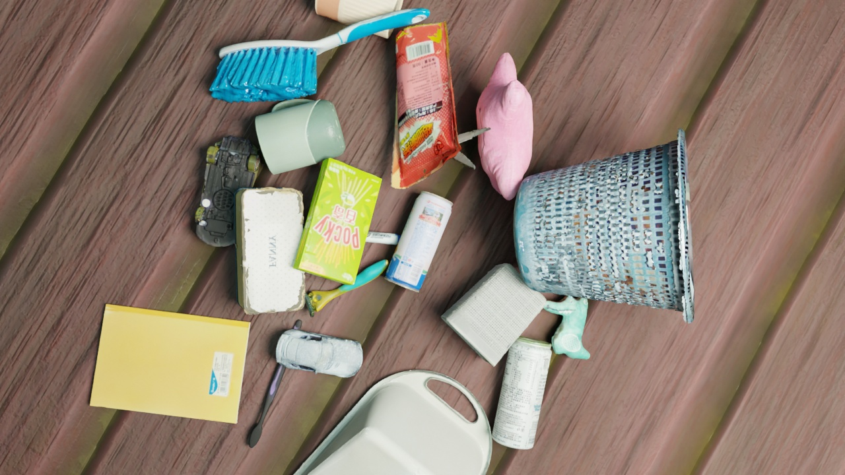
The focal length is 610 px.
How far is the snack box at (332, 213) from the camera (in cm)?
82.3
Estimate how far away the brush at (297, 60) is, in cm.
82.3
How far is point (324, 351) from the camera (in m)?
0.83
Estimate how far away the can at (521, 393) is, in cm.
83.8
